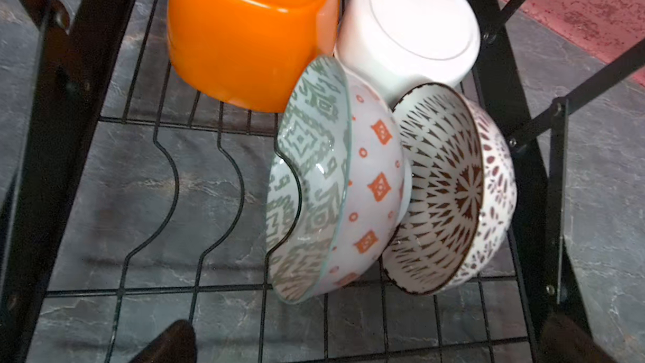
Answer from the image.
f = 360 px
Suppose two copies of the dish rack at (x=76, y=76) slid sideways at the same speed in opposite directions. Which way, right or left, is the one that exits the photo first going?
Left
Would it be wrong to say the part of the dish rack at (x=76, y=76) is in the left half of the picture?
No
